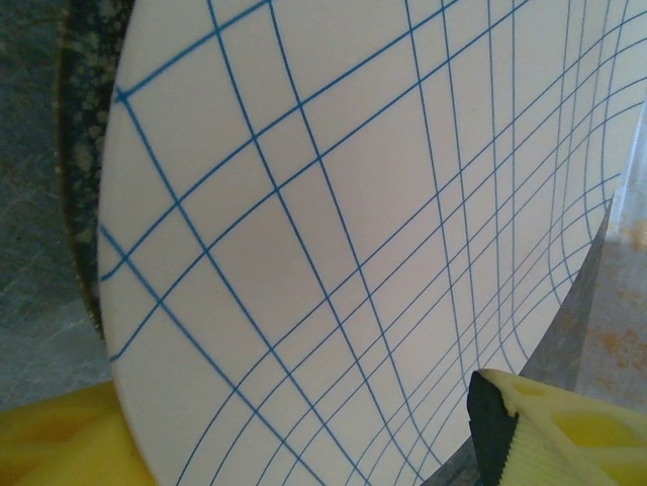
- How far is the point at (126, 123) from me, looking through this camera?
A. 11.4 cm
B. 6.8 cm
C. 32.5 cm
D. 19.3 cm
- B
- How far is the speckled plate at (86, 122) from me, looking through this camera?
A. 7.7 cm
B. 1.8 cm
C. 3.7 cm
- A
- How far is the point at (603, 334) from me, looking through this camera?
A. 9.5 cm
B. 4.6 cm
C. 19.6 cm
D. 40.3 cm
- D
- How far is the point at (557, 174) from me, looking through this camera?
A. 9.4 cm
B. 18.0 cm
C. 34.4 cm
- B
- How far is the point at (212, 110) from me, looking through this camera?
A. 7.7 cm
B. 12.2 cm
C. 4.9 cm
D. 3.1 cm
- A
